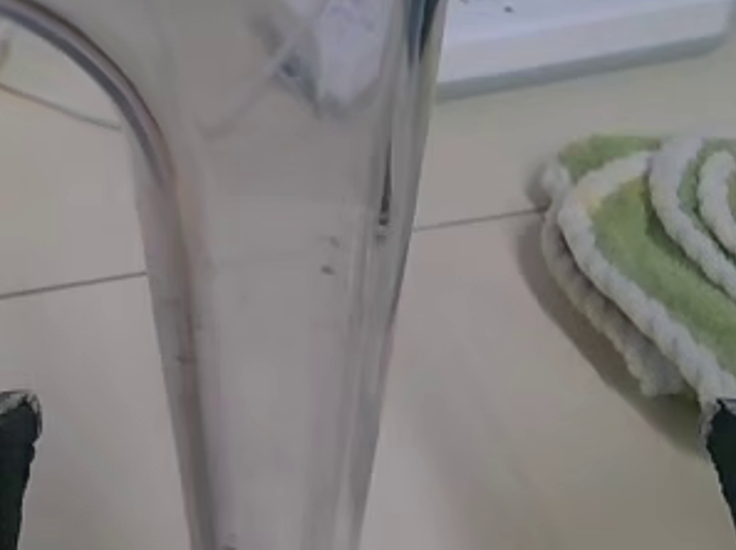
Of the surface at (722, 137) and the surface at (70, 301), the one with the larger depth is the surface at (722, 137).
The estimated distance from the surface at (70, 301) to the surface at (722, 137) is 21.9cm.
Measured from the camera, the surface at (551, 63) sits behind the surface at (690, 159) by 7.5cm.
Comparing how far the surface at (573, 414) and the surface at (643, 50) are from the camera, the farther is the surface at (643, 50).
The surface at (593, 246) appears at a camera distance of 29.5cm.
